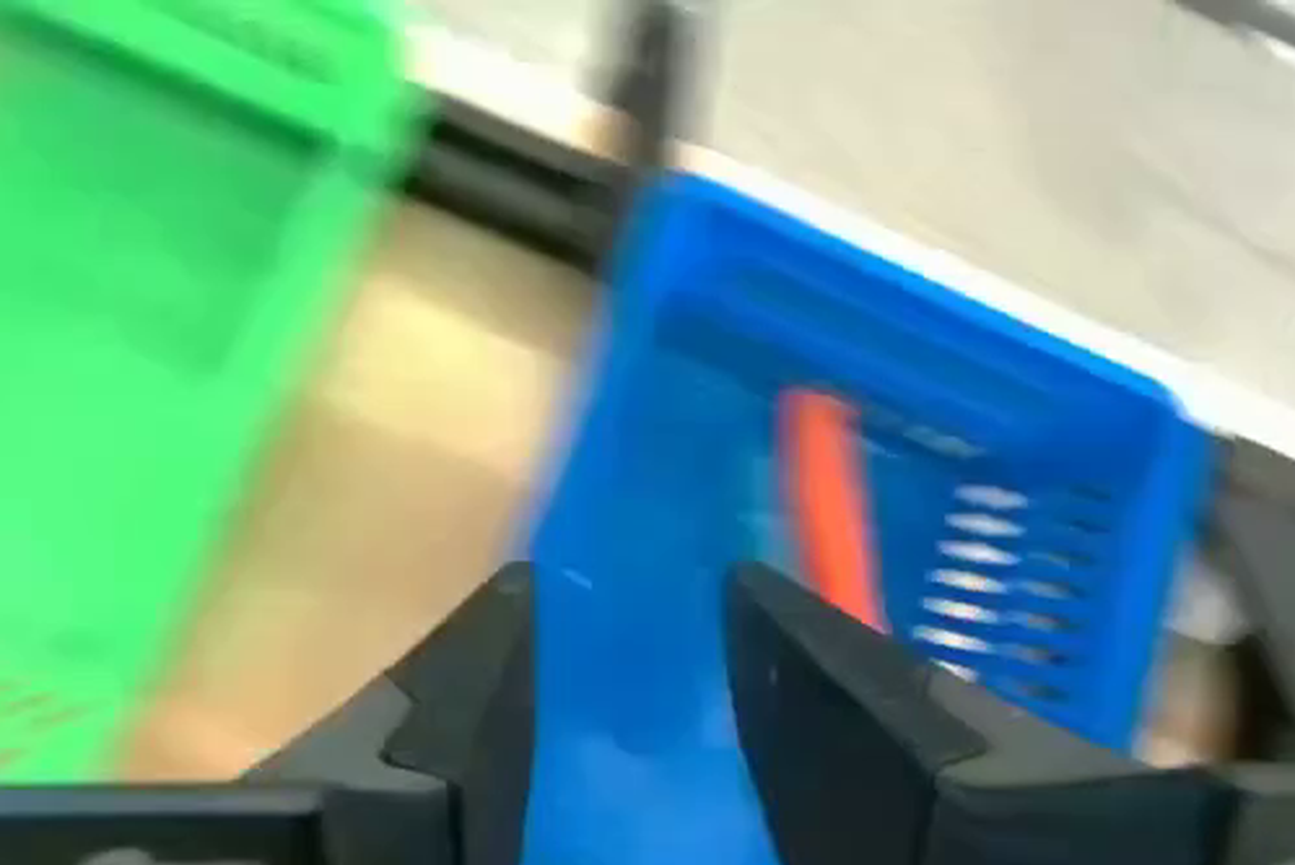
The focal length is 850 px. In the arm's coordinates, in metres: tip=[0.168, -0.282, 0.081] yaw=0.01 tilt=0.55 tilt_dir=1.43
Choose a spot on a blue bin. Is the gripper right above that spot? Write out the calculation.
Blue bin: pixel (1034, 450)
Spot straight below the gripper: (579, 610)
Offset right in the image ≈ 0.098 m
Offset up in the image ≈ 0.034 m
Image right, in the arm's axes = (cos(yaw), sin(yaw)) = (cos(0.01), sin(0.01)) = (1.000, 0.010)
Image up, in the arm's axes = (-sin(yaw), cos(yaw)) = (-0.010, 1.000)
Move = offset right × image right + offset up × image up = 0.098 × (1.000, 0.010) + 0.034 × (-0.010, 1.000) = (0.098, 0.035) m
Target = tip + move = (0.168, -0.282) + (0.098, 0.035) = (0.266, -0.247) m
Distance to move = √(0.098² + 0.035²) = 0.104 m
Lined up (within 0.02 m)? 0.104 ≥ 0.02, so no
